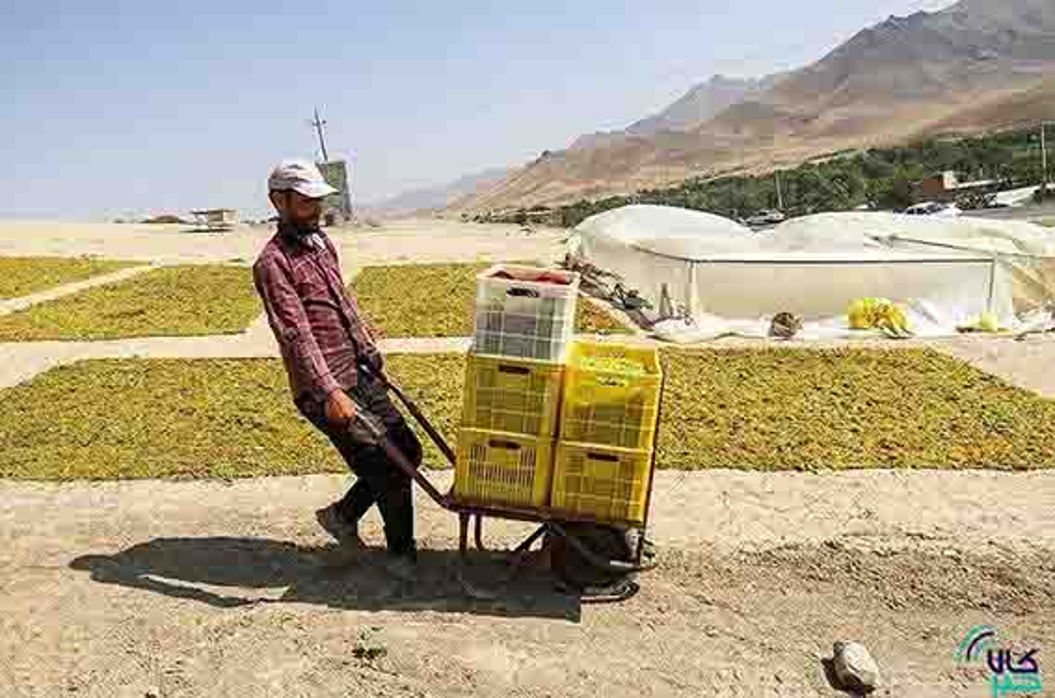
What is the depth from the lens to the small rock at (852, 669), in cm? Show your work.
Edges: (855, 641), (855, 691)
Real span across the line of sight: about 24.5 cm
Span in pixels = 691 - 641 = 50 px
Focal length: about 810 px
Distance = focal length * real span / span in pixels = 810 * 24.5 / 50 = 396.9 cm
